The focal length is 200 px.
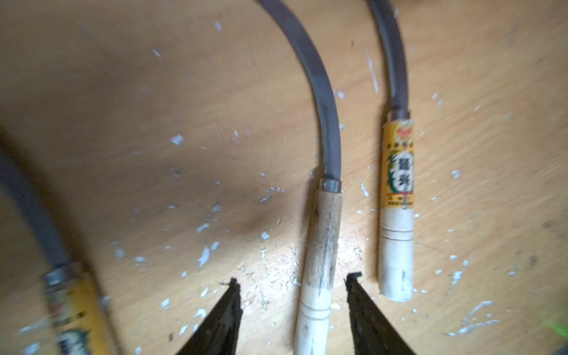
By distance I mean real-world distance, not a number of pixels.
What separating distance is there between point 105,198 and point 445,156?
0.266 metres

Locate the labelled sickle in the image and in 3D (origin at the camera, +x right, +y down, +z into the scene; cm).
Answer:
(398, 172), at (7.9, -0.5, 14.7)

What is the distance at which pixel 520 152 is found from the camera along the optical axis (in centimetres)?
18.8

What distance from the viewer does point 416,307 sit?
17.6cm

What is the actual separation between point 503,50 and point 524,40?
0.082 ft

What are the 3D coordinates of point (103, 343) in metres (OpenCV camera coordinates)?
(-0.120, 0.097, 0.126)

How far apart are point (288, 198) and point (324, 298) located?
0.231 ft

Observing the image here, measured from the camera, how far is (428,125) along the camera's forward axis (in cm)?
17.1

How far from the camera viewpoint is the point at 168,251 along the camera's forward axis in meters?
0.142

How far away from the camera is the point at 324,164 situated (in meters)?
0.154

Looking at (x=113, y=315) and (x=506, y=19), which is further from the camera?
(x=506, y=19)

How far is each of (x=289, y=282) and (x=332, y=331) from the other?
0.178 feet

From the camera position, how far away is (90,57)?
0.130 m

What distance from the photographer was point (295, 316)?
6.23 inches

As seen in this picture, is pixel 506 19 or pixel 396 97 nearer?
pixel 396 97

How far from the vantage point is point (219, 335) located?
0.068 metres

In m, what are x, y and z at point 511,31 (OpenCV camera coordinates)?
(0.200, -0.127, 0.180)
